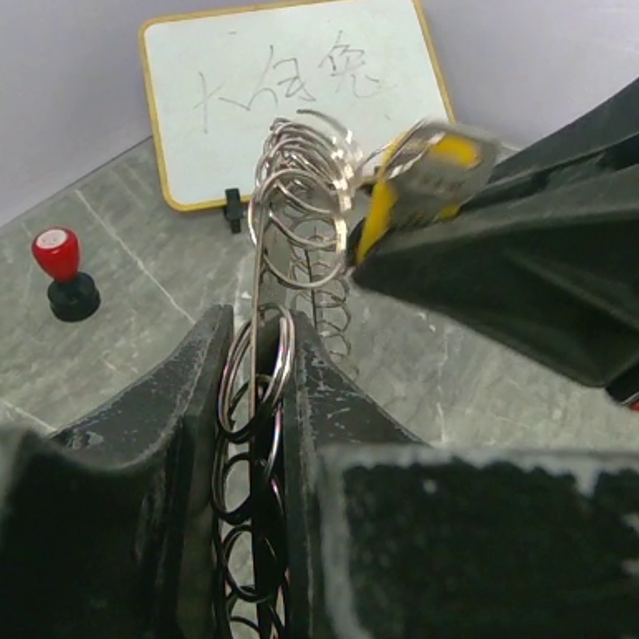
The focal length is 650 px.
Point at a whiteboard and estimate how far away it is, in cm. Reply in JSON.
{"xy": [350, 57], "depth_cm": 67.0}
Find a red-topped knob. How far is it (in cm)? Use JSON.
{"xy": [55, 247], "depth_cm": 50.1}
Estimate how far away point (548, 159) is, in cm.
16.2
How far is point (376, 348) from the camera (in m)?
0.504
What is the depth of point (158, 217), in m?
0.644
